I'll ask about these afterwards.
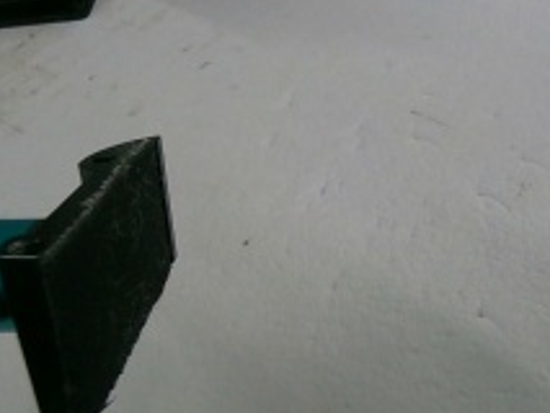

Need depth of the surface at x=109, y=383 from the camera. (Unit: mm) 83
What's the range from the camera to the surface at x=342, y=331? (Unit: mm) 138
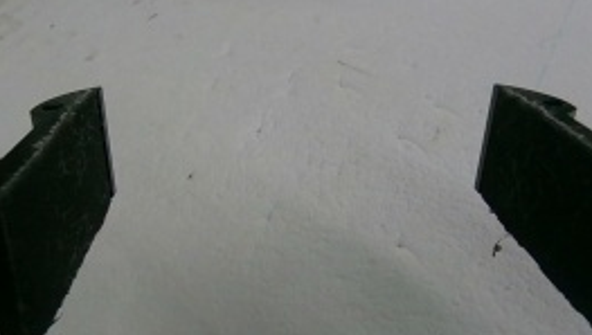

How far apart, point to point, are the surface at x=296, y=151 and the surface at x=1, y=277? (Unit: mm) 103
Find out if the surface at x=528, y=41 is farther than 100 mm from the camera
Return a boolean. True
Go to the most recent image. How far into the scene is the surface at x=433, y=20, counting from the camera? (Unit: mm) 196
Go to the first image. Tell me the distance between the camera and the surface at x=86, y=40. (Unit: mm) 242
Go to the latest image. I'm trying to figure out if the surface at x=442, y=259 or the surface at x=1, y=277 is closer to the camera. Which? surface at x=1, y=277
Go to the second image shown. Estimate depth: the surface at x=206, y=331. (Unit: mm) 125
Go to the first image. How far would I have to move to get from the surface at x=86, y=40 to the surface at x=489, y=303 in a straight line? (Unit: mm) 193
